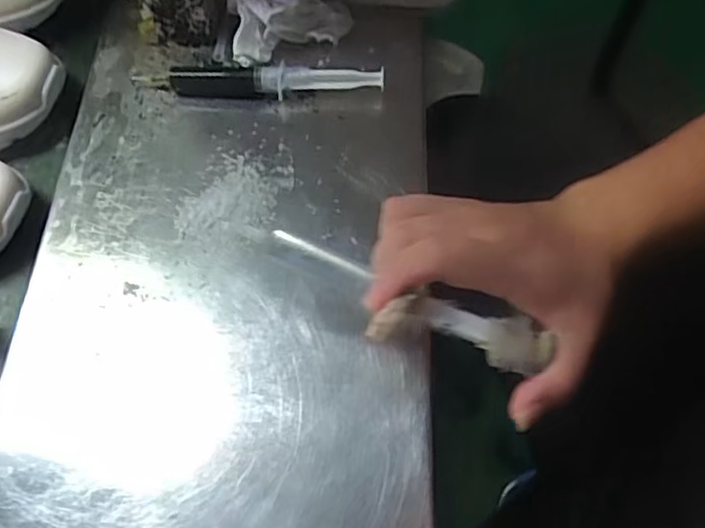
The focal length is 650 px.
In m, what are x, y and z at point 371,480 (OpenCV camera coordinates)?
(0.010, 0.112, 0.335)

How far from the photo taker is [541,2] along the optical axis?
40.50 inches

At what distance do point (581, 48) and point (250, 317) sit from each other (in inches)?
40.93

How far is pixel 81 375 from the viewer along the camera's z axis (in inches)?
14.05

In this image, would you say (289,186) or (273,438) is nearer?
(273,438)

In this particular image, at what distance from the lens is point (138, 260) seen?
38.3 cm

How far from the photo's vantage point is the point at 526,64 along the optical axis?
1.164 m

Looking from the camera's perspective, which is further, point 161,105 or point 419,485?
point 161,105

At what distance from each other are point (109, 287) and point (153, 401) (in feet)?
0.242

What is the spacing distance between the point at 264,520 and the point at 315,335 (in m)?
0.099

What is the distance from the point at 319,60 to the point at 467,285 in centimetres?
23.1

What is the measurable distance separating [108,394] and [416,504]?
17.5cm

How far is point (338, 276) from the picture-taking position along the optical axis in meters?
0.310

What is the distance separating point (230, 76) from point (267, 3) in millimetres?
53

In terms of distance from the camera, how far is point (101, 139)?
422mm

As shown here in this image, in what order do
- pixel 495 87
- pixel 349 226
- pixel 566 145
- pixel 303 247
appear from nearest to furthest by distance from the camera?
pixel 303 247, pixel 349 226, pixel 495 87, pixel 566 145

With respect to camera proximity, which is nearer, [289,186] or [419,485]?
[419,485]

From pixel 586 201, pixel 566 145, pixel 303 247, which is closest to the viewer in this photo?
pixel 303 247

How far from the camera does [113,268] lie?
379 mm

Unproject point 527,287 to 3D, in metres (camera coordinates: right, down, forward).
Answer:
(0.081, 0.011, 0.302)

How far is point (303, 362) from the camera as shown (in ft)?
1.167

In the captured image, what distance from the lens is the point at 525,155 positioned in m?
1.473

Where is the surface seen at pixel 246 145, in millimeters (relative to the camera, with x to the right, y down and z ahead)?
(-69, -77, 420)
